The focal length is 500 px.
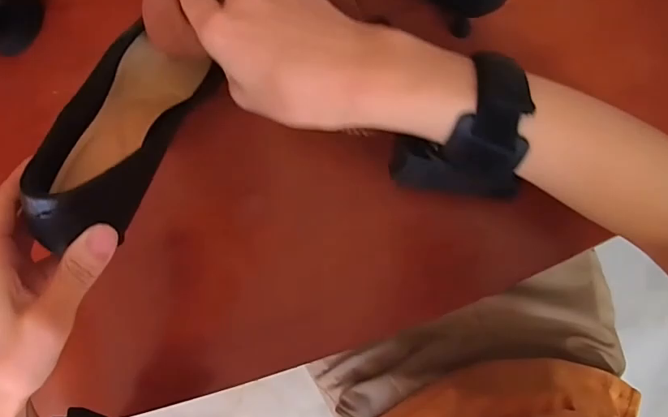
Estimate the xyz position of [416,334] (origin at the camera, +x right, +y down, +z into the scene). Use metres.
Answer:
(0.087, 0.127, 0.501)

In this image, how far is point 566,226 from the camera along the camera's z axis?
0.29 metres

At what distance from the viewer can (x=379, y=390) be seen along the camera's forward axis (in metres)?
0.48

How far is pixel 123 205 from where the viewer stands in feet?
0.73

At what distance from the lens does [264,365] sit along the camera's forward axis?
333 mm

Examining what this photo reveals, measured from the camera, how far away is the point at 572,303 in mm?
484

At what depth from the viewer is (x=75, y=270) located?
19.9cm

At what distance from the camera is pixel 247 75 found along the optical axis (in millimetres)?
232

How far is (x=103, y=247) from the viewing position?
205 mm

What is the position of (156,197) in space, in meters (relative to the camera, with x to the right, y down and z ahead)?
(-0.130, -0.009, 0.352)

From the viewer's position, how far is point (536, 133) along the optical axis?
0.21m
